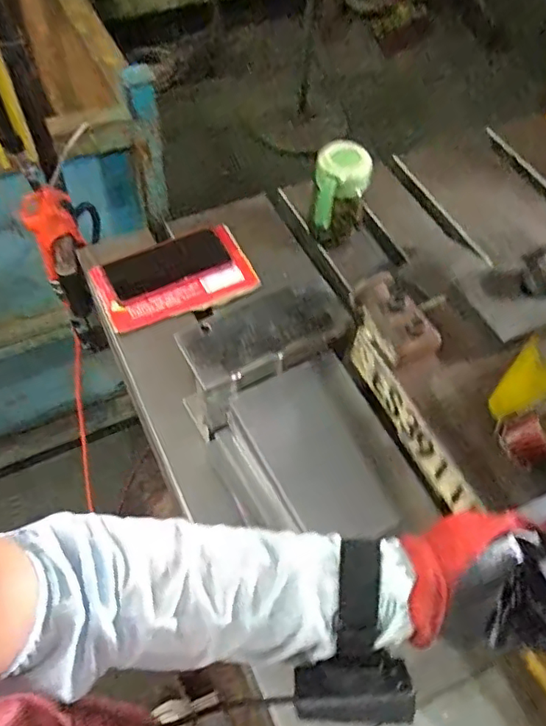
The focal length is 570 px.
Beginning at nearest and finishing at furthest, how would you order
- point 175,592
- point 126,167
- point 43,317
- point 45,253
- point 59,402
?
point 175,592, point 45,253, point 126,167, point 43,317, point 59,402

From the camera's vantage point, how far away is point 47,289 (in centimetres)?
126.2

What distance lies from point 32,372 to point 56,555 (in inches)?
43.53

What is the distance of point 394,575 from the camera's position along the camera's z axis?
1.057 feet

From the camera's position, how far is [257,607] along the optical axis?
1.044 feet

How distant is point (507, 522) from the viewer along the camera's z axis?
1.163ft

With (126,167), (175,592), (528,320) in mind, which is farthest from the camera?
(126,167)

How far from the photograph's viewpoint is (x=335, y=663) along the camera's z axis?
1.062 feet

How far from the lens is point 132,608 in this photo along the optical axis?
12.15 inches

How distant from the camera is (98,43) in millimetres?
1165

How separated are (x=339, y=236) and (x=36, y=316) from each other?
29.84 inches

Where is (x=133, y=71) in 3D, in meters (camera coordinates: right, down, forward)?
(-0.216, -0.447, 0.907)

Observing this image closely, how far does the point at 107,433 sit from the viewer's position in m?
1.673

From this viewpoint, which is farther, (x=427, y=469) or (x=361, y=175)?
(x=361, y=175)

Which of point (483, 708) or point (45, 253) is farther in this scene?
point (45, 253)

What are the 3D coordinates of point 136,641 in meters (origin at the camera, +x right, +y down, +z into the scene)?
(-0.078, 0.159, 0.312)

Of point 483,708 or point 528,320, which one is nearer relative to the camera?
point 483,708

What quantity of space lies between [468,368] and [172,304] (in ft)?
1.238

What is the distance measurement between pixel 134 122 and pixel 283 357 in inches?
24.06

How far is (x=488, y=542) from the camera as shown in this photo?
1.119 ft

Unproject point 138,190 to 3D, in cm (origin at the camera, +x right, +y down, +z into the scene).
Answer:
(-24.8, -31.5, 106.8)

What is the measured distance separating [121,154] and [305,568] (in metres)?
0.874

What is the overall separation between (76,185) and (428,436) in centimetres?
80.0
